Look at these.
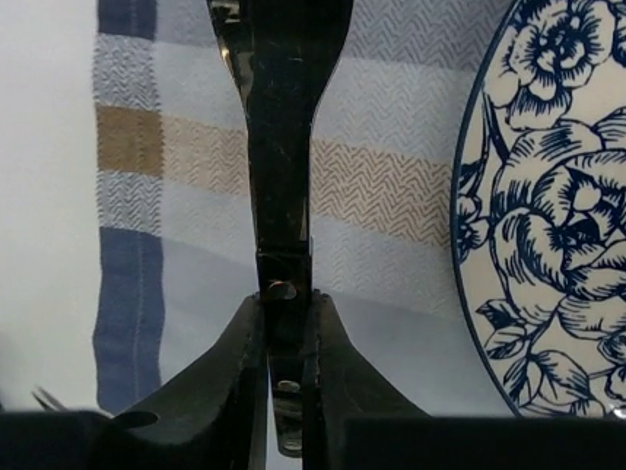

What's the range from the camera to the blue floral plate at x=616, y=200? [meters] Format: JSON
{"result_m": 0.156}
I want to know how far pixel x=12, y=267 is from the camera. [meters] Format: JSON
{"result_m": 0.288}
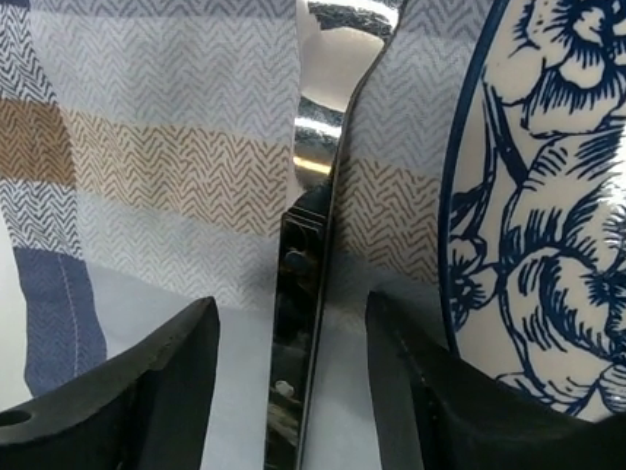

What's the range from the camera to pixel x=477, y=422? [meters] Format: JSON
{"result_m": 0.069}
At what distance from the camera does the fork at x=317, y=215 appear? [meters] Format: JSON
{"result_m": 0.135}
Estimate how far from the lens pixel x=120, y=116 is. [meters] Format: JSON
{"result_m": 0.150}
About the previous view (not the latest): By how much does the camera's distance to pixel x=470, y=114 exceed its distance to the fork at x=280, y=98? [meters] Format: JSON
{"result_m": 0.048}
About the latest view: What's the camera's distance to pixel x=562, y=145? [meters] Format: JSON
{"result_m": 0.098}
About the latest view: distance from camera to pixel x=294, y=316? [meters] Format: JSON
{"result_m": 0.152}
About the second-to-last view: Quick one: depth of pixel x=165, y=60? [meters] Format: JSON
{"result_m": 0.203}
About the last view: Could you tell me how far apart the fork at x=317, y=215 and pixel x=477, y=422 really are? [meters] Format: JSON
{"result_m": 0.074}
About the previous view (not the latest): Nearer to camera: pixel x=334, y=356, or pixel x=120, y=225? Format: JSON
{"result": "pixel x=334, y=356"}
